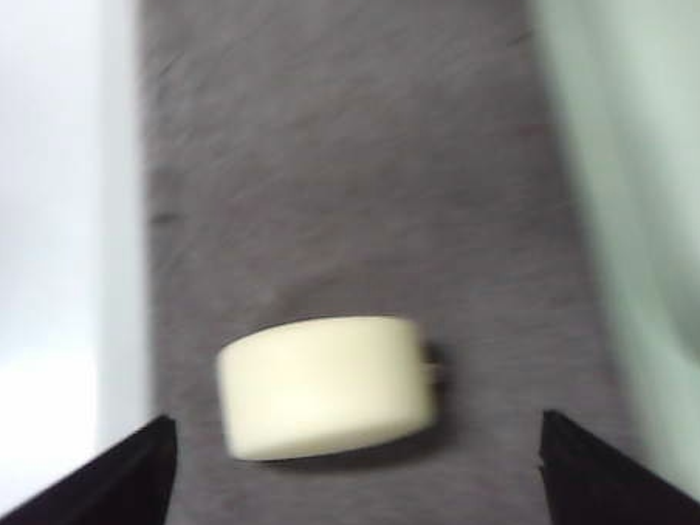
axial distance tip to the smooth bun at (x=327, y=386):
0.063 m
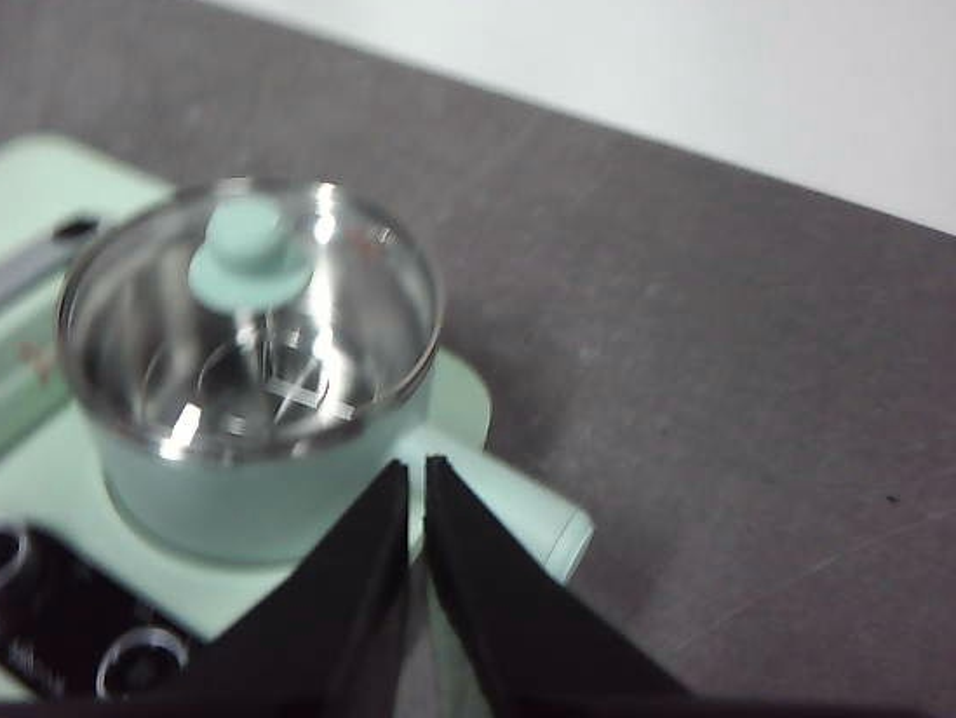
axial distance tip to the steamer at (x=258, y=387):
0.210 m
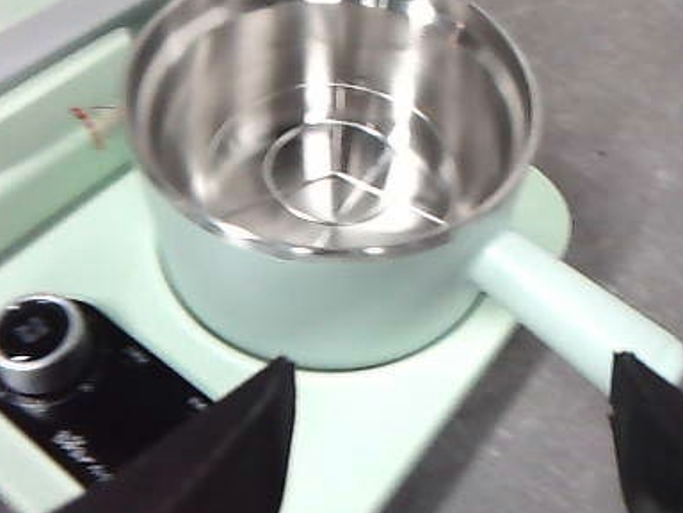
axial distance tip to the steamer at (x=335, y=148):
0.220 m
